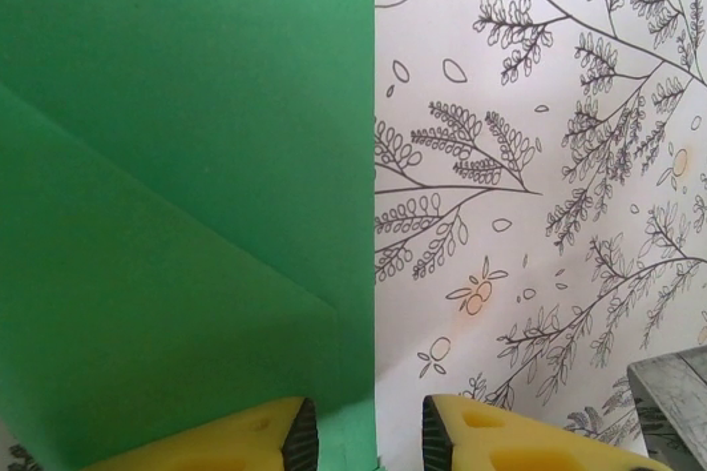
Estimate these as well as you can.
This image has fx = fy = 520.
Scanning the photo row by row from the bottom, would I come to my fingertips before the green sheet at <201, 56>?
yes
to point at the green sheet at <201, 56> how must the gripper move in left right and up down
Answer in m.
left 0.022 m and up 0.062 m
